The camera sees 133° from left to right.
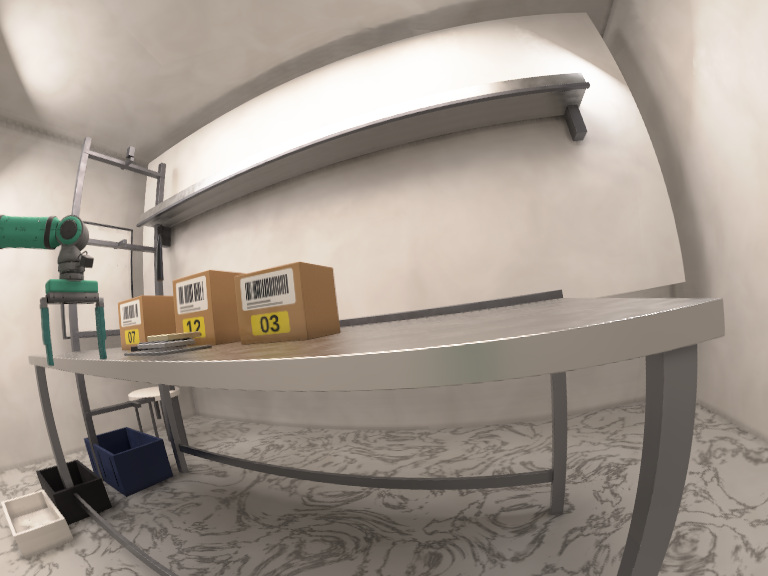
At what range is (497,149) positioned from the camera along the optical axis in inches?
58.84

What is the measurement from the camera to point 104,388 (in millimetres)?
2042

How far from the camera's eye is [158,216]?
1.94m

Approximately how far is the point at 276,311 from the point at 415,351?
481mm

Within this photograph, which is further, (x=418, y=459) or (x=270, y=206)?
(x=270, y=206)

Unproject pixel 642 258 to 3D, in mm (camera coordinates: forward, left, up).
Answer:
(1250, -1251, 143)

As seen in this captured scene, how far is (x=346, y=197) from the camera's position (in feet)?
5.74

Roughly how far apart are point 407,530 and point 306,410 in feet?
5.40

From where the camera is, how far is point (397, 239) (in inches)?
64.98

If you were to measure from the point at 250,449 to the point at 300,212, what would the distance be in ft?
5.58

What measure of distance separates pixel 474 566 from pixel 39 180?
12.204 feet

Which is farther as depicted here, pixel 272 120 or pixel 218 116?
pixel 218 116

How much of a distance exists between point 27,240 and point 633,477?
216.6 centimetres

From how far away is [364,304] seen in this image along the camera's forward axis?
1.70 meters

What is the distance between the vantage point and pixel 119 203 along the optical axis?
2.40m

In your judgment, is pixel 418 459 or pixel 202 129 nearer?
pixel 418 459

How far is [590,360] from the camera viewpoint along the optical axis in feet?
0.85

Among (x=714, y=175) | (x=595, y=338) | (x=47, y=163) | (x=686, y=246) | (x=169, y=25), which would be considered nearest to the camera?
(x=595, y=338)

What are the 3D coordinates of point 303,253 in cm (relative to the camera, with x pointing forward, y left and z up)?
(182.5, 45.6, 19.6)

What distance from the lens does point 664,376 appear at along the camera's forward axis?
250 mm

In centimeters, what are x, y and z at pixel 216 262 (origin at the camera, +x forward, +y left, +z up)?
(205.7, 114.8, 17.5)

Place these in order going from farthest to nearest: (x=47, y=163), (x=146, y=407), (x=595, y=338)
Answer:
(x=146, y=407) → (x=47, y=163) → (x=595, y=338)

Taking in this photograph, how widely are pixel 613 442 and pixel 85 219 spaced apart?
4.21 meters
